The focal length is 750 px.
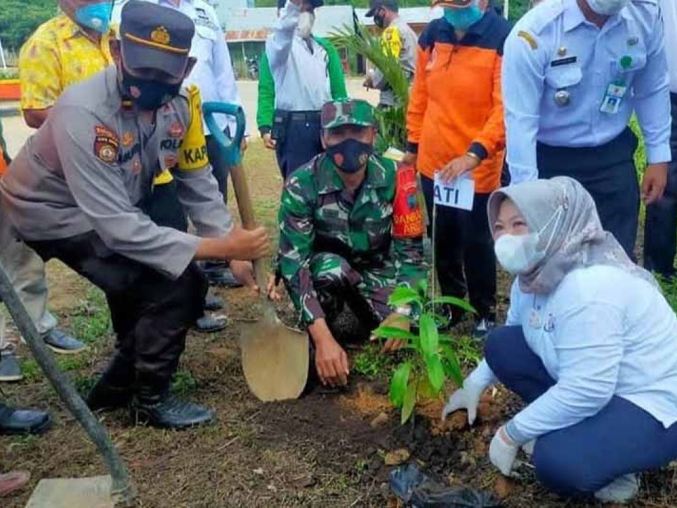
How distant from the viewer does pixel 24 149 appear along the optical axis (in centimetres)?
292

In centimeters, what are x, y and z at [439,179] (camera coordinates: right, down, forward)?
(48, -36, 359)

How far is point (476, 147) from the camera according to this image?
11.8 ft

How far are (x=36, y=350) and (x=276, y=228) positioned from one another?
4080mm

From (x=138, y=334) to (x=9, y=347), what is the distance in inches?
52.5

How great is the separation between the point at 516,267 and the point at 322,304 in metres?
1.54

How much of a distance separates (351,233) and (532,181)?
1.42 m

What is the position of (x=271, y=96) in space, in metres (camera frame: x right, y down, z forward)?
(-0.47, -1.11, 5.32)

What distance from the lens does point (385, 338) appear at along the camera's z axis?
3.55 meters

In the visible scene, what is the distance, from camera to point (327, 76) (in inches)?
202

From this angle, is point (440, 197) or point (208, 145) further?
point (208, 145)

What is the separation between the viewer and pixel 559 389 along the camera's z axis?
2269 mm

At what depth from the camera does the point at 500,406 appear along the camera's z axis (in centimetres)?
307

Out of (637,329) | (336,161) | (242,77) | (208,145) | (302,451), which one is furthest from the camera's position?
(242,77)

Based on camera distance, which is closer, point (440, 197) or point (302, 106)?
point (440, 197)

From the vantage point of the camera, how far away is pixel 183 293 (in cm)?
294

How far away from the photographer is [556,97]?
3130 mm

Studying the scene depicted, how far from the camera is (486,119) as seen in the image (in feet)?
12.4

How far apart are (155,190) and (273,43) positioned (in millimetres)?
1931

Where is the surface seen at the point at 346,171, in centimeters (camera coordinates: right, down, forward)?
(4, -38, 343)

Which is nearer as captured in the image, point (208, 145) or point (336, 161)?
point (336, 161)

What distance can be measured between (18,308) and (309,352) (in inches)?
53.2

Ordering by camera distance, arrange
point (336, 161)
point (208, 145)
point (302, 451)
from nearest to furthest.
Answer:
point (302, 451), point (336, 161), point (208, 145)
